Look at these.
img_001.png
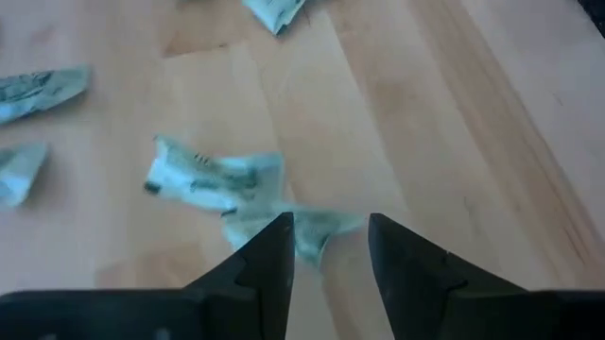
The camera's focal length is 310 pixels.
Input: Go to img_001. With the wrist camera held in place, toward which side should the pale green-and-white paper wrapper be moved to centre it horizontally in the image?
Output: right
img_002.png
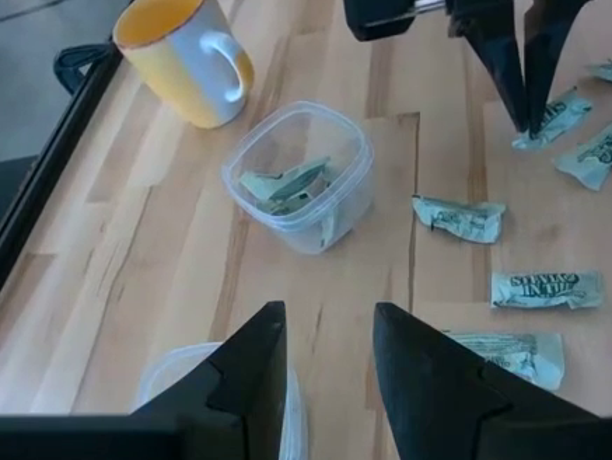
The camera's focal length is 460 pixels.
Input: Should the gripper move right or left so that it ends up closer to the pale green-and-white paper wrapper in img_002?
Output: right
